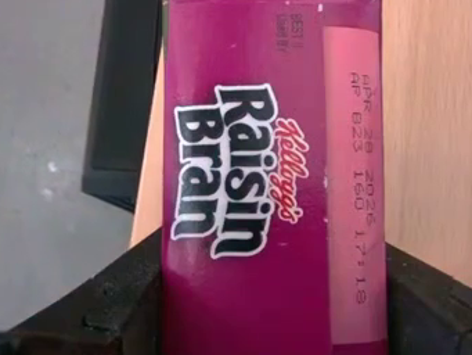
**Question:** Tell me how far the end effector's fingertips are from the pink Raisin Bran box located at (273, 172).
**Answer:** 0.036 m

